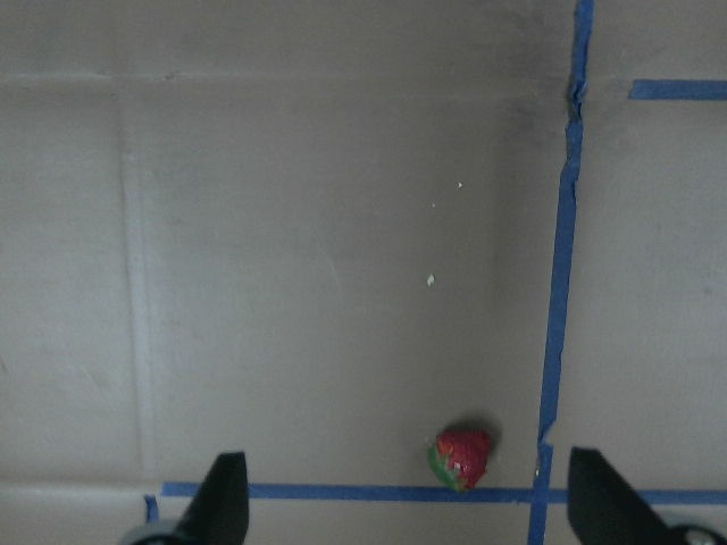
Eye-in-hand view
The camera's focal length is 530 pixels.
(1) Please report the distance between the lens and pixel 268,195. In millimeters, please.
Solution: It's roughly 284 millimeters from the lens.
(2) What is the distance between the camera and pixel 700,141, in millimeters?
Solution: Estimated at 275 millimeters.
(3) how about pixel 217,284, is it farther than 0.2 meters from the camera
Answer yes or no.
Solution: Yes.
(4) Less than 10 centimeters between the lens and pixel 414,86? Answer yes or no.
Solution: No.
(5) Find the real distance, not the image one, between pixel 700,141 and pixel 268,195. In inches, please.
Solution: My estimate is 9.0 inches.
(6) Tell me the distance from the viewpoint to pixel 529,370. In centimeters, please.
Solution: Roughly 30.2 centimeters from the viewpoint.
